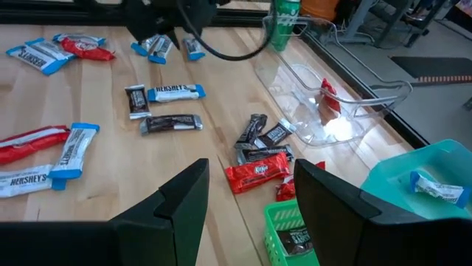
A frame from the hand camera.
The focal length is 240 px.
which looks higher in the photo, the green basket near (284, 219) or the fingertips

the fingertips

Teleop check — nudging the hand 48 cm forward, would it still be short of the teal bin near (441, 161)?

nope

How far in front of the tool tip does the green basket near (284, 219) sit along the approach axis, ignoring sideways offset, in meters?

approx. 0.119 m

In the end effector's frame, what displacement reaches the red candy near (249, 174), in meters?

0.007 m right / 0.107 m down / 0.178 m forward

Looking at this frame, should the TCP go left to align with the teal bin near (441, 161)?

nope

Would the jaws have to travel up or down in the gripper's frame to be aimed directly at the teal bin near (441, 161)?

down

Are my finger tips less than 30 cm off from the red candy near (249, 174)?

yep

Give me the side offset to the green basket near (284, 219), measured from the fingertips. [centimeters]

4.3 cm right

